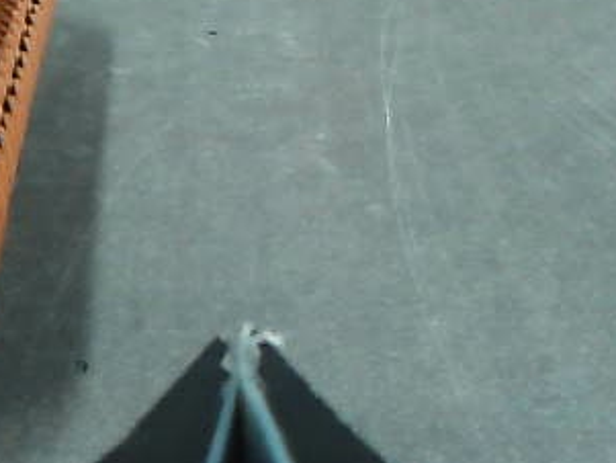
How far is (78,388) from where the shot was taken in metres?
0.28

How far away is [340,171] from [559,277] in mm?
98

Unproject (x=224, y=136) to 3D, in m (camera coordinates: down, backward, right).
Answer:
(-0.042, -0.400, -0.037)

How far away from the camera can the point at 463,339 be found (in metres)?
0.32

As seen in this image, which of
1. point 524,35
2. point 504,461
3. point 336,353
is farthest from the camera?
point 524,35

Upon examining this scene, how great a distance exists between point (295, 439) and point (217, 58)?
37.7 cm

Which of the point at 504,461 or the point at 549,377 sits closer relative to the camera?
the point at 504,461

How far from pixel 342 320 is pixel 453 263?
0.06 metres

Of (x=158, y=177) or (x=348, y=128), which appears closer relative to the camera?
(x=158, y=177)

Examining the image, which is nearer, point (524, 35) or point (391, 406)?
point (391, 406)

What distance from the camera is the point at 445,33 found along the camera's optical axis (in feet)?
1.68

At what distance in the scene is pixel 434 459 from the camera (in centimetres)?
27.4

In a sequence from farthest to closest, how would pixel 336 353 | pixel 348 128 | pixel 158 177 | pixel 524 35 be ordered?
1. pixel 524 35
2. pixel 348 128
3. pixel 158 177
4. pixel 336 353

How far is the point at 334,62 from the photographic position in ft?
1.54

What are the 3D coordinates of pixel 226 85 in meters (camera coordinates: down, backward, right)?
(-0.070, -0.436, -0.039)

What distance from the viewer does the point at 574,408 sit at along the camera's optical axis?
0.977 feet

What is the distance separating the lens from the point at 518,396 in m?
0.30

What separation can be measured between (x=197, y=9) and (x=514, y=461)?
12.50 inches

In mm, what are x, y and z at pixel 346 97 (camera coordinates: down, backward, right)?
(-64, -441, 19)

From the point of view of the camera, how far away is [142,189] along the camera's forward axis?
36.0 cm

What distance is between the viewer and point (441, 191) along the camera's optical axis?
0.39 metres

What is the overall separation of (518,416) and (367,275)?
0.07 metres

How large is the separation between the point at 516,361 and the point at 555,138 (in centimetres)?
15.6
